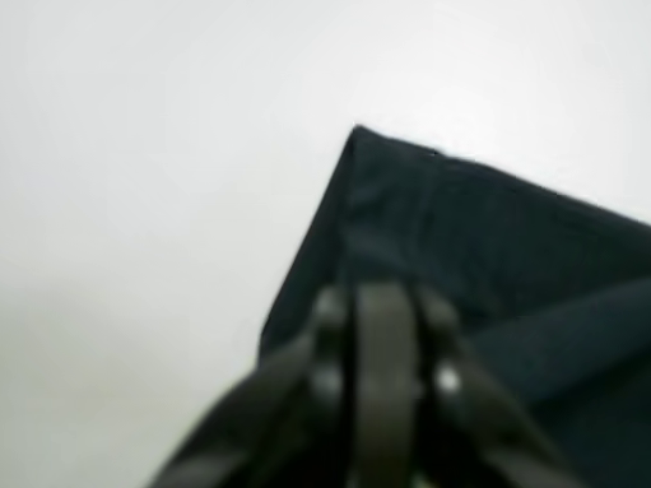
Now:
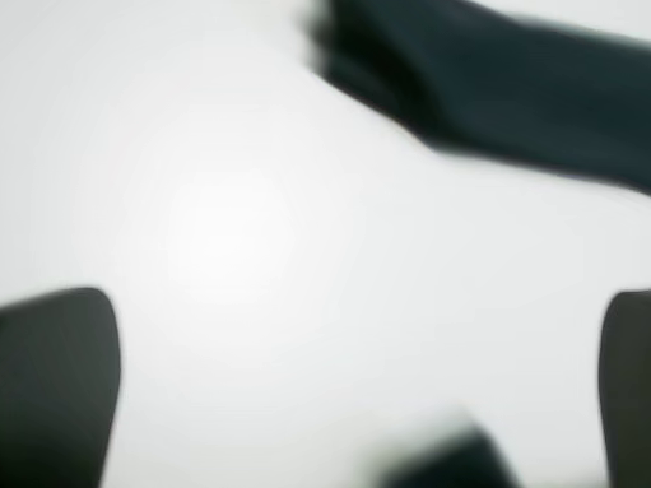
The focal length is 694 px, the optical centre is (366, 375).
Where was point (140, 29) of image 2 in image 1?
[516, 1]
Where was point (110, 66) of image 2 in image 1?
[482, 66]
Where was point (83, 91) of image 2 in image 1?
[453, 109]
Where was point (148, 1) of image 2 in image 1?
out of view
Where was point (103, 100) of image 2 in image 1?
[479, 116]
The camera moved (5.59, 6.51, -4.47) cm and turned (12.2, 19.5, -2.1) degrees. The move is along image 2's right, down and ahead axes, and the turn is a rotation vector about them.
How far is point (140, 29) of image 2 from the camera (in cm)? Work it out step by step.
In image 1: (516, 1)
Lens distortion: small
With the camera's turn undone = (516, 1) rotated by (-12.2, -19.5, 2.1) degrees = (284, 181)
Shift in y = 181 - 29 = 152 px
Pixels from centre = 181 - 375 = -194 px
Depth = (focal length * move down - pixels from centre * move ahead) / shift = (694 * 6.51 - (-194) * (-4.47)) / 152 = (4517.94 - 867.18) / 152 = 3650.76 / 152 = 24.0 cm
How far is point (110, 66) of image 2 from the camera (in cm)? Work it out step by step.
In image 1: (482, 66)
Lens distortion: small
With the camera's turn undone = (482, 66) rotated by (-12.2, -19.5, 2.1) degrees = (251, 231)
Shift in y = 231 - 66 = 165 px
Pixels from centre = 231 - 375 = -144 px
Depth = (focal length * move down - pixels from centre * move ahead) / shift = (694 * 6.51 - (-144) * (-4.47)) / 165 = (4517.94 - 643.68) / 165 = 3874.26 / 165 = 23.5 cm
